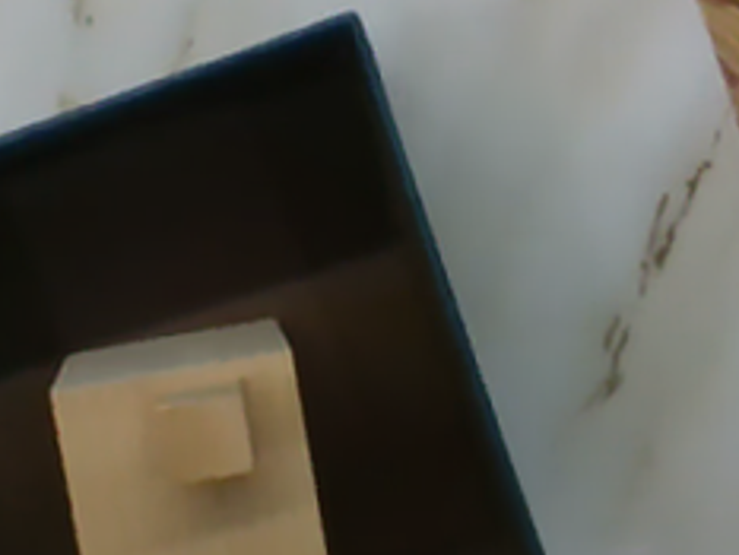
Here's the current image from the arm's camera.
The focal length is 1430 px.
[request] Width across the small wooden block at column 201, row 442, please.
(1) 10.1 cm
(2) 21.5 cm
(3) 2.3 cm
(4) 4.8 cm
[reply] 3
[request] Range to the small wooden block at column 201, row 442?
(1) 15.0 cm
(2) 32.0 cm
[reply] 2
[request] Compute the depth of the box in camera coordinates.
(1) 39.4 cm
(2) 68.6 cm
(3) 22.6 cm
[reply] 1
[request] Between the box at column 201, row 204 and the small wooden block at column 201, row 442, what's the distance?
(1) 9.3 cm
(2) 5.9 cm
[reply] 1
